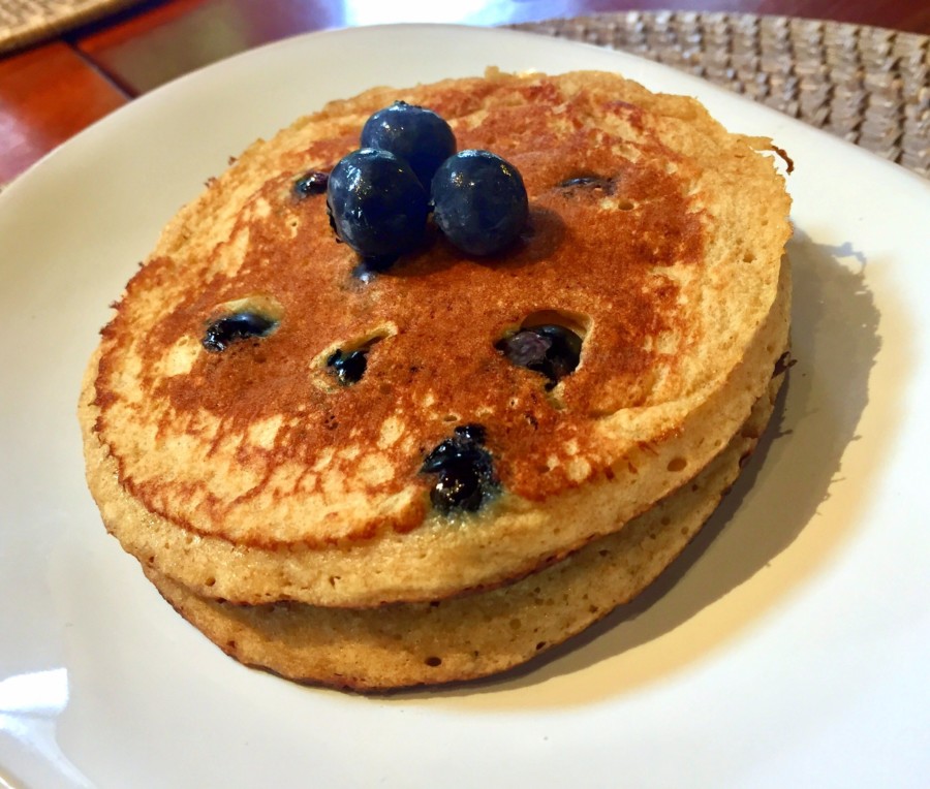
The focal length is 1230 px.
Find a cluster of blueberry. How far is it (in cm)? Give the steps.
Position in the image: (422, 188)
Edges: (329, 178), (527, 204)
Apparent span = √((527 - 329)² + (204 - 178)²) = 200 px
Physical span ≈ 3.0 cm
Depth = focal length × physical span / apparent span = 1230 × 3.0 / 200 = 18.4 cm
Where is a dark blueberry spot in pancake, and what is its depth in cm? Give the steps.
Position in the image: (544, 350)
Edges: (495, 343), (580, 355)
Apparent span = √((580 - 495)² + (355 - 343)²) = 86 px
Physical span ≈ 1.2 cm
Depth = focal length × physical span / apparent span = 1230 × 1.2 / 86 = 17.2 cm
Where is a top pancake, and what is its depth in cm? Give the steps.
Position in the image: (433, 361)
Edges: (92, 485), (784, 217)
Apparent span = √((784 - 92)² + (485 - 217)²) = 742 px
Physical span ≈ 11.0 cm
Depth = focal length × physical span / apparent span = 1230 × 11.0 / 742 = 18.2 cm
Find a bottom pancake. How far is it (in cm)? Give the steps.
Position in the image: (469, 617)
Edges: (226, 653), (753, 446)
Apparent span = √((753 - 226)² + (653 - 446)²) = 566 px
Physical span ≈ 7.9 cm
Depth = focal length × physical span / apparent span = 1230 × 7.9 / 566 = 17.2 cm
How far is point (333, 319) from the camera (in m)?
0.191
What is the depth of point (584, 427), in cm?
16.9
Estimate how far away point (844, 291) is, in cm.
20.4
